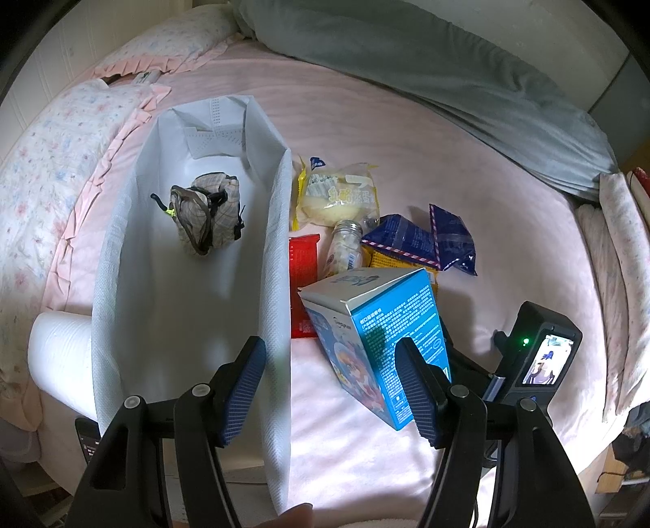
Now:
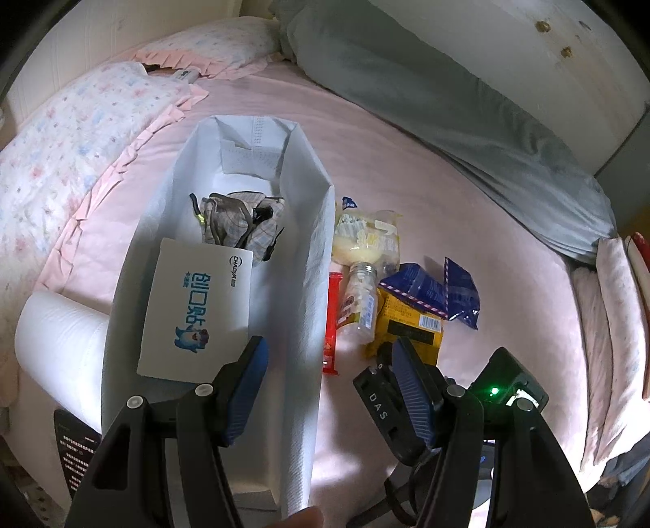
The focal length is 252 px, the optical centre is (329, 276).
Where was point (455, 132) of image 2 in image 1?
[429, 76]
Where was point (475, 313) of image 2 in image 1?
[472, 258]
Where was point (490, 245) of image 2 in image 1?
[481, 185]
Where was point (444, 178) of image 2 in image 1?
[423, 123]
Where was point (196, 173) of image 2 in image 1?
[163, 166]
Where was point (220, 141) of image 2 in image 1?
[182, 129]
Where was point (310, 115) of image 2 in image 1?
[274, 86]
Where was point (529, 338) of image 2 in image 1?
[535, 279]
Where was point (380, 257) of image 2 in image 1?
[359, 212]
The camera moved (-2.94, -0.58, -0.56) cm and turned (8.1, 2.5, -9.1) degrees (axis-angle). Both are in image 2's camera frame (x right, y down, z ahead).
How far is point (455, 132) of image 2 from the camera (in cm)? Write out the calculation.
Match in image 1: (429, 76)
Lens distortion: too large to triangulate
Depth ≈ 43.6 cm
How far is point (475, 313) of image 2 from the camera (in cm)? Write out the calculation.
Match in image 1: (472, 258)
Lens distortion: too large to triangulate
Depth ≈ 27.2 cm
